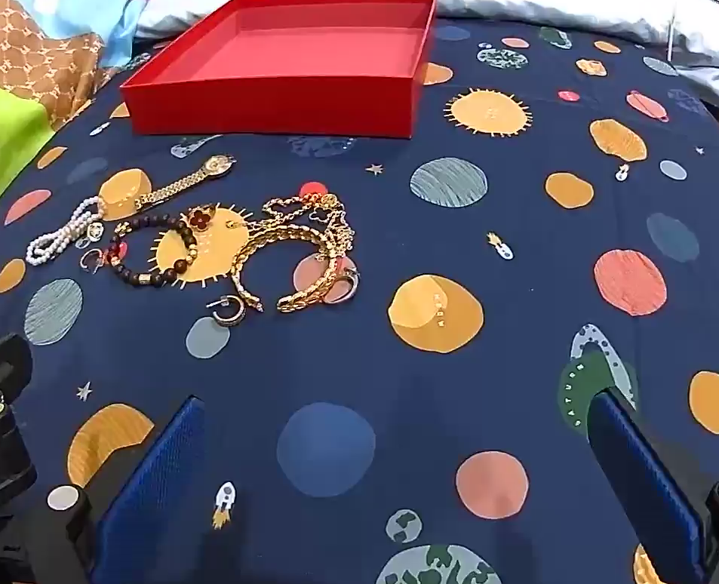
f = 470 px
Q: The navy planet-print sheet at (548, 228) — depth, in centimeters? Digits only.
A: 26
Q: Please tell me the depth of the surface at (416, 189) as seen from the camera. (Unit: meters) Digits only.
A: 0.29
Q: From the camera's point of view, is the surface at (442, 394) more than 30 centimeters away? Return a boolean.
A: False
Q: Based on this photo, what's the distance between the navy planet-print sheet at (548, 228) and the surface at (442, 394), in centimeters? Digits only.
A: 13
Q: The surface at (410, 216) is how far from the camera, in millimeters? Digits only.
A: 277
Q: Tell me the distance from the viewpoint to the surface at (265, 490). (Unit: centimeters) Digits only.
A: 18
